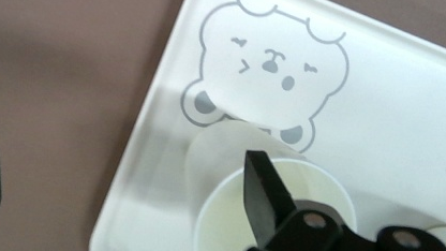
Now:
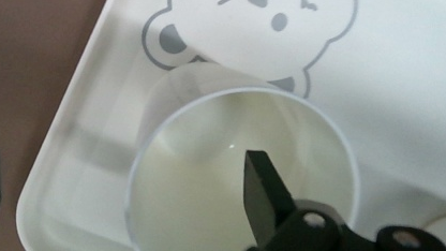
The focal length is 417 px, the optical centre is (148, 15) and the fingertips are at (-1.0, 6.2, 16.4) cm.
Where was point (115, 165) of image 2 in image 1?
[165, 205]
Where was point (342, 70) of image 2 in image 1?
[340, 116]
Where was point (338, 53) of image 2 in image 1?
[336, 103]
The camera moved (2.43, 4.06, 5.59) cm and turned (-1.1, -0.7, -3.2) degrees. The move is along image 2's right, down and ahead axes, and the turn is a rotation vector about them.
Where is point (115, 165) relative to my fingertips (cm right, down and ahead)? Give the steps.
In image 1: (165, 205)
Lens distortion: small
With the camera's turn undone = (165, 205) rotated by (1.1, 0.7, 3.2) degrees = (160, 196)
Disparity in x = 160 − 115 = 45 px
Pixels from centre = 160 − 148 = 12 px
Depth = (focal length × move right − pixels from centre × move ahead) / disparity = (417 × 2.43 − 12 × 5.59) / 45 = (1013.31 − 67.08) / 45 = 946.23 / 45 = 21.0 cm
Right of the camera = (x − centre x) × depth / focal length = (115 − 148) × 21.0 / 417 = -1.7 cm
Down from the camera = (y − centre y) × depth / focal length = (165 − 15) × 21.0 / 417 = 7.6 cm
From the fingertips = (right, down, depth) − fingertips = (-1.7, 7.6, 21.0) − (-1.0, 6.2, 16.4) = (-0.7, 1.4, 4.6) cm
Would closing now pinch that exact spot? no
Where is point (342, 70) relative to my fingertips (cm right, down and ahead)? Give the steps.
In image 1: (340, 116)
Lens distortion: small
With the camera's turn undone = (340, 116) rotated by (1.1, 0.7, 3.2) degrees = (340, 119)
Disparity in y = 119 − 70 = 49 px
Pixels from centre = 119 − 15 = 104 px
Depth = (focal length × move down − pixels from centre × move ahead) / disparity = (417 × 4.06 − 104 × 5.59) / 49 = (1693.02 − 581.36) / 49 = 1111.66 / 49 = 22.7 cm
Right of the camera = (x − centre x) × depth / focal length = (342 − 148) × 22.7 / 417 = 10.6 cm
Down from the camera = (y − centre y) × depth / focal length = (70 − 15) × 22.7 / 417 = 3.0 cm
From the fingertips = (right, down, depth) − fingertips = (10.6, 3.0, 22.7) − (-1.0, 6.2, 16.4) = (11.6, -3.2, 6.3) cm
Would closing now pinch that exact spot? no
